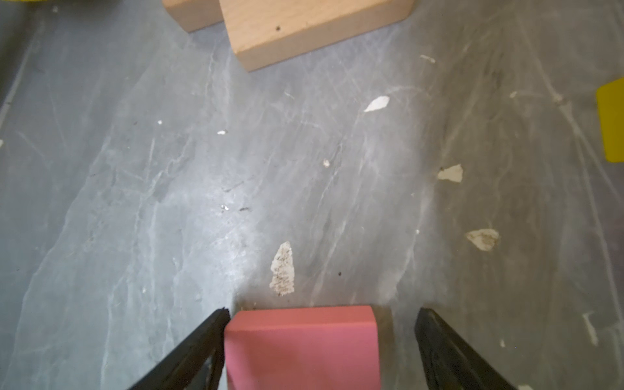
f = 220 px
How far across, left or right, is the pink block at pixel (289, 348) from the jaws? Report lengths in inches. left by 0.4 inches
